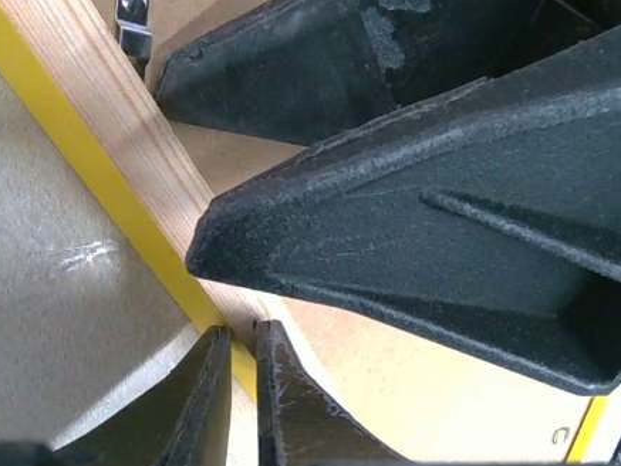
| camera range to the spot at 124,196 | 12 cm |
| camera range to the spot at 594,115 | 8 cm |
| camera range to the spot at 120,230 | 14 cm |
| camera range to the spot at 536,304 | 11 cm |
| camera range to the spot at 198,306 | 15 cm |
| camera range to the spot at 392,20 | 13 cm |
